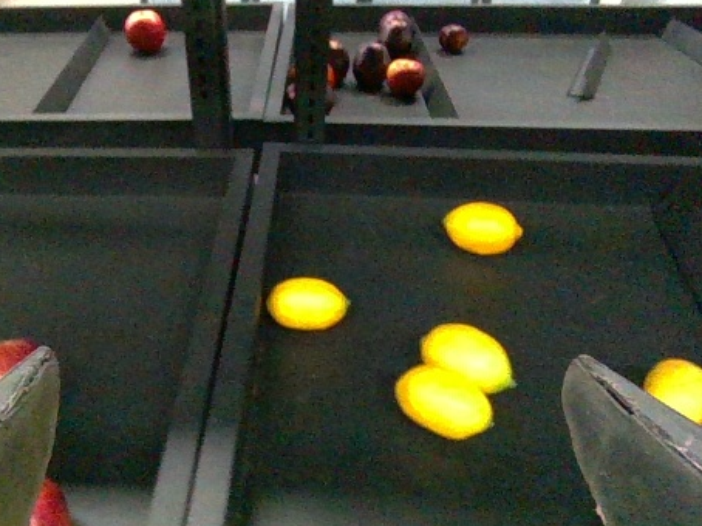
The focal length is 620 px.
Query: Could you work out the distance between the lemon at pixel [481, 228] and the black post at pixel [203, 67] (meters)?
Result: about 0.421m
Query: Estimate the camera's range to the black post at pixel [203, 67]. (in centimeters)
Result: about 82.8cm
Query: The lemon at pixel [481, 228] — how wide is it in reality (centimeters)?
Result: about 9.6cm
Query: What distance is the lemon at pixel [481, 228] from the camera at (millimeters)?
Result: about 783mm
